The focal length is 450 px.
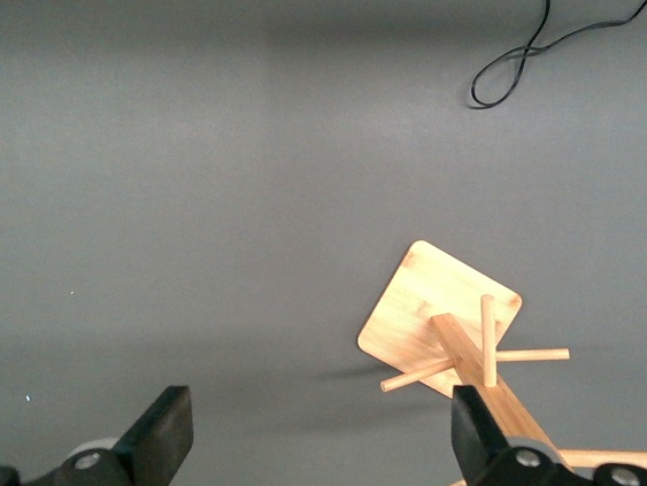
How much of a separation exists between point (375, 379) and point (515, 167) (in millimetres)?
327

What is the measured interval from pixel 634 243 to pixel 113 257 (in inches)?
26.44

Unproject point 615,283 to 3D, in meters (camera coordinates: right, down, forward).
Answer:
(0.376, 0.052, 0.553)

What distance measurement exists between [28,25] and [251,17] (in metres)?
0.28

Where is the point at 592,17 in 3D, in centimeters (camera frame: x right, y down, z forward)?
(32.8, -27.5, 52.4)

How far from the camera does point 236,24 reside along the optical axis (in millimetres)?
547

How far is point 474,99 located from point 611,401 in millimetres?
436

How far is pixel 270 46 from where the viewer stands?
0.55 metres

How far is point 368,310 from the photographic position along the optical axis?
1.883 feet

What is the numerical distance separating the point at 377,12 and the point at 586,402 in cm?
57.1

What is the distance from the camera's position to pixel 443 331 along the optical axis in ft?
1.63

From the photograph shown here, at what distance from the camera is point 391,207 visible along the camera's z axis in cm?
55.9

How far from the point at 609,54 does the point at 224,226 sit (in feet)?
1.72

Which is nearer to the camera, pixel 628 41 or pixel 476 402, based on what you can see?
pixel 476 402

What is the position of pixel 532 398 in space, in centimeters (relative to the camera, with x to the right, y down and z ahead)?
(27.7, 20.6, 57.4)

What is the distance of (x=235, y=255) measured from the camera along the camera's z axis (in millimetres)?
576

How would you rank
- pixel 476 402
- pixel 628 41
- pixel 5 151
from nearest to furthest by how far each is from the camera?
pixel 476 402
pixel 628 41
pixel 5 151

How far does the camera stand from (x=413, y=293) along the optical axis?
556 millimetres

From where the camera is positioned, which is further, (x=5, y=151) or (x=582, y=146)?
(x=5, y=151)

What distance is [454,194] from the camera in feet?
1.82

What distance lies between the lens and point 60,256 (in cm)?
58.9

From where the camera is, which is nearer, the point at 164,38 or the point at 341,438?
the point at 164,38

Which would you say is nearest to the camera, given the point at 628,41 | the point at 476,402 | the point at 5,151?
the point at 476,402
